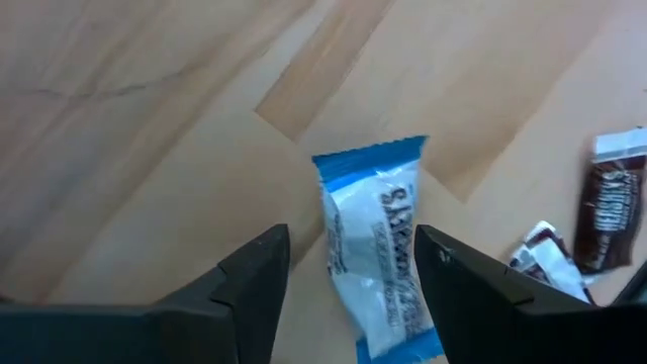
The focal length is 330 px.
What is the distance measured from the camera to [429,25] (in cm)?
10.9

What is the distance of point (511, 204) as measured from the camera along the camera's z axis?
0.145 meters

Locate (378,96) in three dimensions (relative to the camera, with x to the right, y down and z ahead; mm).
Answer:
(18, -30, 110)

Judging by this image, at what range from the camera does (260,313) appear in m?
0.072

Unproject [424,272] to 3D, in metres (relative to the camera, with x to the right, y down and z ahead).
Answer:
(0.029, 0.026, 0.097)

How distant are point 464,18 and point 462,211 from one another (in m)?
0.074

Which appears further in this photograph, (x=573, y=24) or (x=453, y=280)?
(x=573, y=24)

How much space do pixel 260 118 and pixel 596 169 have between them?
15.1 cm

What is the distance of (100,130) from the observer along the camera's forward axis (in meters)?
0.087

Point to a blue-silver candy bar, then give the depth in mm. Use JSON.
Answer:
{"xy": [374, 252], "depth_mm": 103}

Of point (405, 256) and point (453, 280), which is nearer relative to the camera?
point (453, 280)

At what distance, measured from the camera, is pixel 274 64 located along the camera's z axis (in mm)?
97

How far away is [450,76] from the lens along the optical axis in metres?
0.117

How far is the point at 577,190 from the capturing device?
156 mm

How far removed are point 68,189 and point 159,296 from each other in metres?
0.042

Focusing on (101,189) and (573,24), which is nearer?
(101,189)

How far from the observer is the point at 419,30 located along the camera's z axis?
0.108m
